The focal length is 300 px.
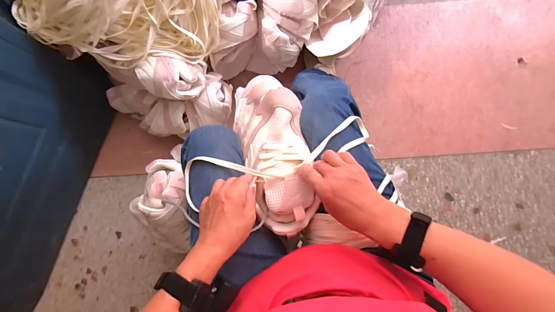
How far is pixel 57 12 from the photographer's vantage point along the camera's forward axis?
562 millimetres

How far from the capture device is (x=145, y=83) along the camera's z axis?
0.670 meters

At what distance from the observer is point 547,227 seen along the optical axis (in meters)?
0.891

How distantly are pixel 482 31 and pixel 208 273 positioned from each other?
110.6 cm

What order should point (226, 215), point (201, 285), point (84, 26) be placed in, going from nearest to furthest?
1. point (201, 285)
2. point (226, 215)
3. point (84, 26)

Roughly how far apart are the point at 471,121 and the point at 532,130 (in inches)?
7.26

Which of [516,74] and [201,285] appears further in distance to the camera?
[516,74]

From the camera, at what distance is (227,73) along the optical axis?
92.6 cm

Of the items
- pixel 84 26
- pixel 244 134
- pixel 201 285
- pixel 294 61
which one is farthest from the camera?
pixel 294 61

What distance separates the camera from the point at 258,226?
0.460 metres

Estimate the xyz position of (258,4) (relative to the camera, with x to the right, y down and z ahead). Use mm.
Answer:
(-48, -380, 743)

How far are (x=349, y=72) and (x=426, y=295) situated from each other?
0.726 meters

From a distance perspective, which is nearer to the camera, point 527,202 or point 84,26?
point 84,26

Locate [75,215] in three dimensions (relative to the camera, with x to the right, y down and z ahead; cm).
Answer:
(-61.6, 18.3, 90.4)

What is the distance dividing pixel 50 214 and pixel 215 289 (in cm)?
67.2

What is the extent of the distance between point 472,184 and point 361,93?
0.434m

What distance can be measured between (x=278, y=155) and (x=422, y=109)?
68.1 centimetres

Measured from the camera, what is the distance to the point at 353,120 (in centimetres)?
48.8

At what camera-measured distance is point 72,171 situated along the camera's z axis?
0.830m

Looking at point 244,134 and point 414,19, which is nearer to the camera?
point 244,134

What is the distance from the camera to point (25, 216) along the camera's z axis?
70.6cm

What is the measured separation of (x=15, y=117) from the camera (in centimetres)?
62.2

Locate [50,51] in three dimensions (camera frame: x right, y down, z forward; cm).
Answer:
(-52.0, -24.0, 67.8)
